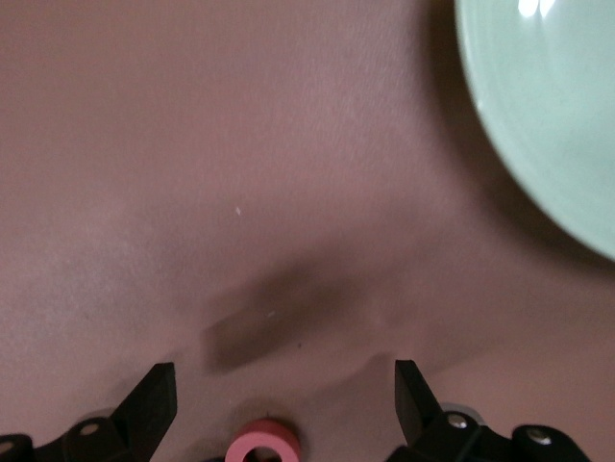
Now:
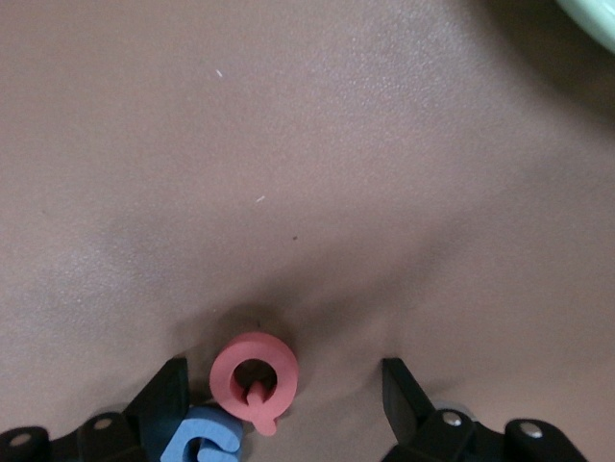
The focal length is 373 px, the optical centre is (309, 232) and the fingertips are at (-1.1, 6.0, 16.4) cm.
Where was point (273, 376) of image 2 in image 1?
[278, 459]
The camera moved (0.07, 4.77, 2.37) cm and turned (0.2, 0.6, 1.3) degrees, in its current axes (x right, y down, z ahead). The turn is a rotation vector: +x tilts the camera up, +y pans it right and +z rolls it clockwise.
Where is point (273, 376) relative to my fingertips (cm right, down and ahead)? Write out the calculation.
In image 1: (278, 459)
Lens distortion: small
With the camera's turn undone = (278, 459) rotated by (-0.2, -0.6, -1.3) degrees = (279, 462)
Disparity in y = 462 − 376 = 86 px
Pixels from centre = 462 − 232 = 230 px
Depth = (focal length × move down − pixels from centre × move ahead) ÷ disparity = (373 × 4.77 − 230 × 2.37) ÷ 86 = (1779.21 − 545.1) ÷ 86 = 1234.11 ÷ 86 = 14.4 cm
Right of the camera = (x − centre x) × depth ÷ focal length = (273 − 309) × 14.4 ÷ 373 = -1.4 cm
Down from the camera = (y − centre y) × depth ÷ focal length = (376 − 232) × 14.4 ÷ 373 = 5.6 cm
From the fingertips = (right, down, depth) − fingertips = (-1.4, 5.6, 14.4) − (-1.1, 6.0, 16.4) = (-0.3, -0.4, -2.0) cm
Between the fingers? yes
